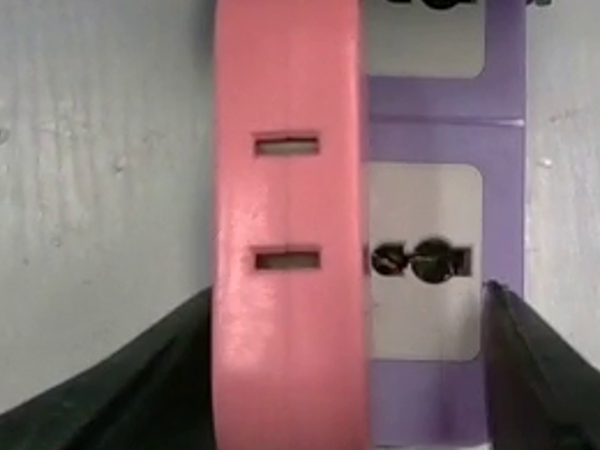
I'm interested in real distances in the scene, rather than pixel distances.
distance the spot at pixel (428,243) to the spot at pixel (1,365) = 9 cm
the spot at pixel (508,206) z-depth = 16 cm
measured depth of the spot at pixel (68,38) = 20 cm
